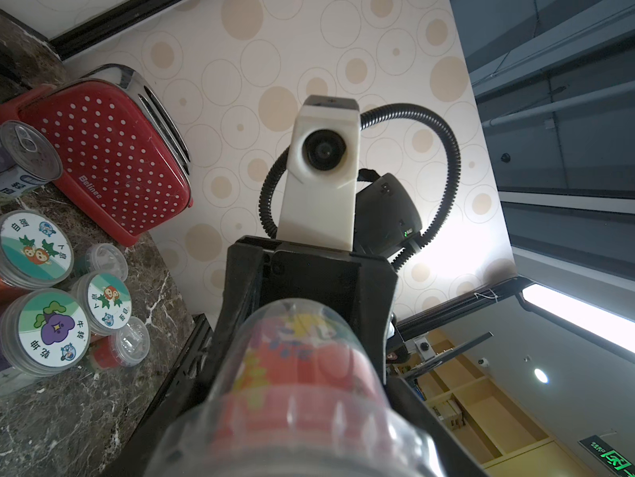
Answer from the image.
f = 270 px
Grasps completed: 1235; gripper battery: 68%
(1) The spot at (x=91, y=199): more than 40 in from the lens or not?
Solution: no
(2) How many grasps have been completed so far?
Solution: 1235 grasps have been completed.
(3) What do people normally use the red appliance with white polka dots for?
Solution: It is used for toasting slices of bread.
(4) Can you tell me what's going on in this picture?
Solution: A robot gripper holds a clear container with something red inside, near a dark marbled surface with a red polka-dot toaster and several lidded jars and cans.
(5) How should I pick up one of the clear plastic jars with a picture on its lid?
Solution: Grip its sides gently, without squeezing hard.
